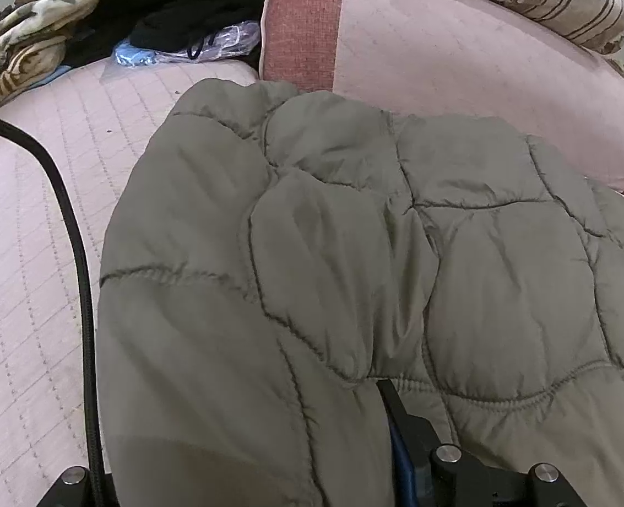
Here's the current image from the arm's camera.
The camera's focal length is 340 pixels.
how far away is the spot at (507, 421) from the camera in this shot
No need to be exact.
4 in
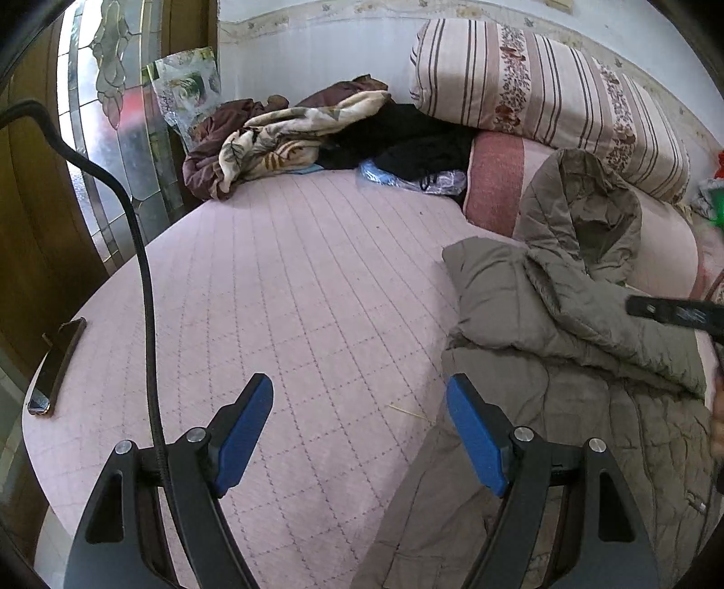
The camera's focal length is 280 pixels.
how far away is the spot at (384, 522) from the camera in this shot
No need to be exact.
5 in
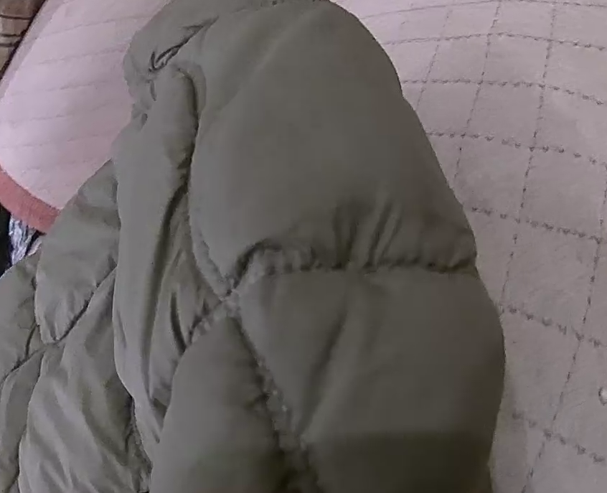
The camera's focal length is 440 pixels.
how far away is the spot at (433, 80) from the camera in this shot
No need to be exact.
8 in
